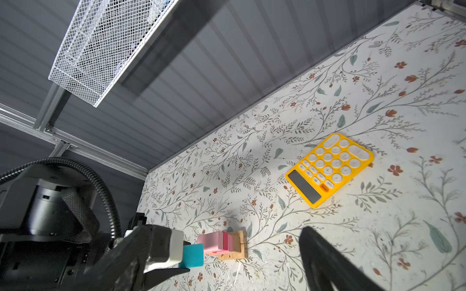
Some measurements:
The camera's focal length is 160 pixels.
Along its longest axis, the yellow calculator measures 139mm.
